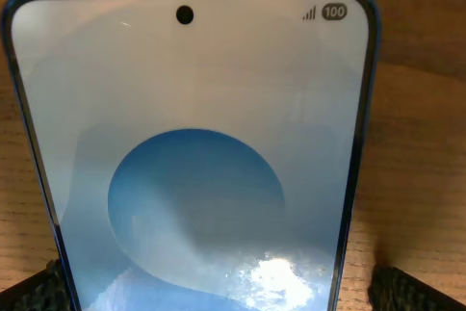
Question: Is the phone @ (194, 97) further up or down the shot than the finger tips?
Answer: up

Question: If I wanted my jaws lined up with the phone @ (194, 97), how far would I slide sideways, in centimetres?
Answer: 0.6 left

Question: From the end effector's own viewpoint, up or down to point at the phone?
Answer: up

